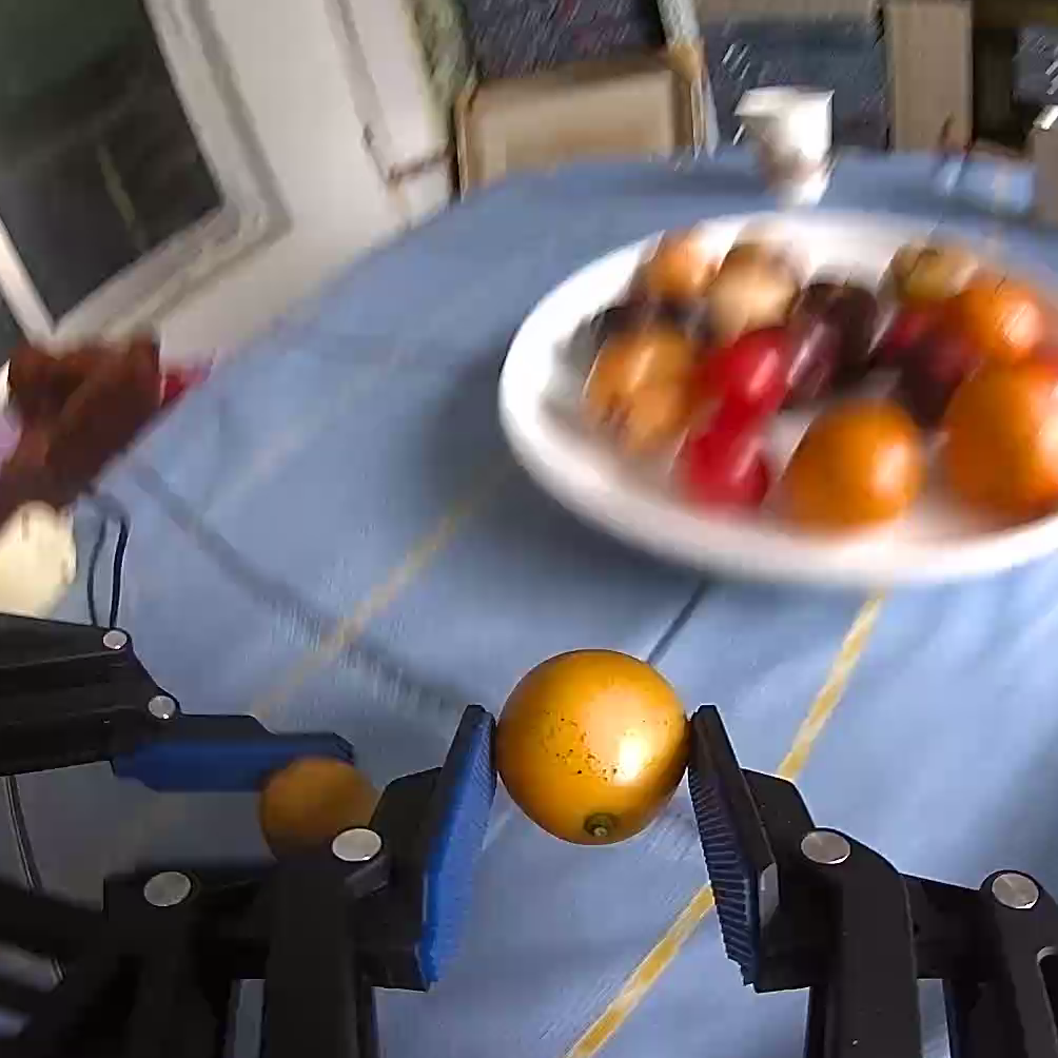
The large orange at (592, 733) measures 3.3 cm across.
Looking through the camera, the round white ceramic plate is about 17.5 cm away.
Looking at the large orange at (592, 733) and the blue cloth, the one further back is the blue cloth.
